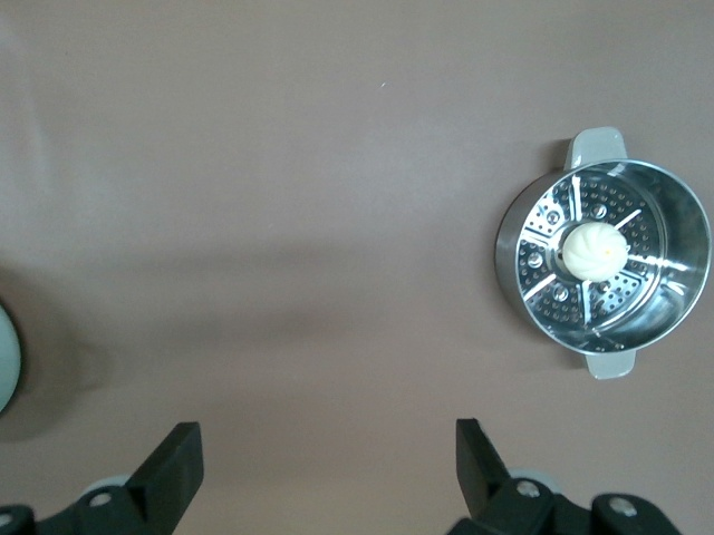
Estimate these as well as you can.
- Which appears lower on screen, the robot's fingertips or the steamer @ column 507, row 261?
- The robot's fingertips.
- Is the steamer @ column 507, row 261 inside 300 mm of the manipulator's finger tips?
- No.
